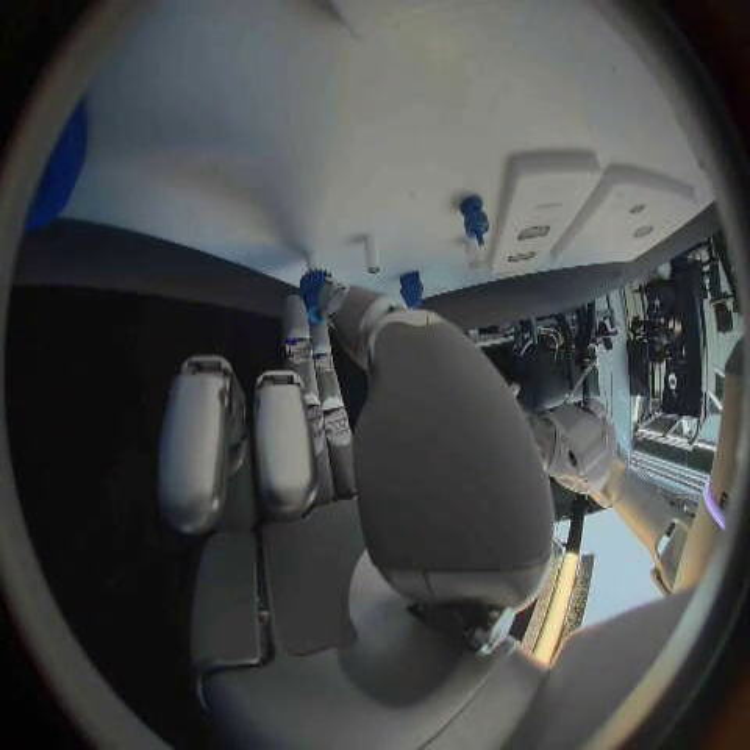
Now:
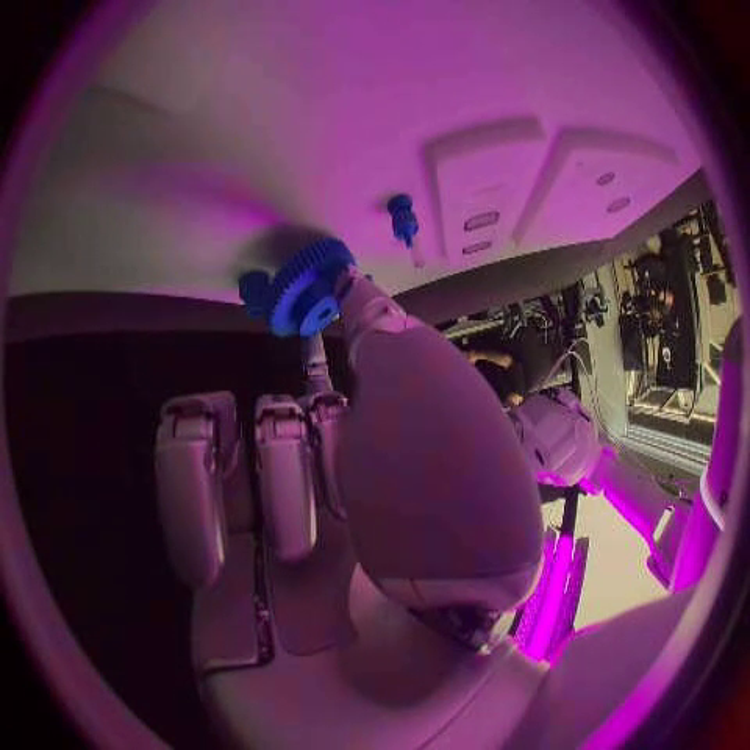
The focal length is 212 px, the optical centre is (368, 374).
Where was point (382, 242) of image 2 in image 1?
[443, 240]
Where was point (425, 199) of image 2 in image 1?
[495, 205]
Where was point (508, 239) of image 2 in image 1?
[549, 253]
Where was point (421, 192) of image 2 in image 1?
[492, 198]
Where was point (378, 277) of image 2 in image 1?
[428, 273]
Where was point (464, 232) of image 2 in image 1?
[517, 240]
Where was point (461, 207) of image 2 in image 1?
[521, 217]
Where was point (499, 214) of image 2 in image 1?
[549, 229]
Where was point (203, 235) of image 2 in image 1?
[287, 193]
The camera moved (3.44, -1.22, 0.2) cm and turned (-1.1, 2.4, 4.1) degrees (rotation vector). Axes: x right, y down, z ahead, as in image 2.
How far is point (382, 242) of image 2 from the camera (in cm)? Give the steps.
Same point in image 1: (443, 240)
Lens distortion: too large to triangulate
Depth by eye ≈ 14.0 cm
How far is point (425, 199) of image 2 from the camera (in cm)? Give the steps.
Same point in image 1: (495, 205)
Lens distortion: too large to triangulate
Depth by eye ≈ 10.0 cm
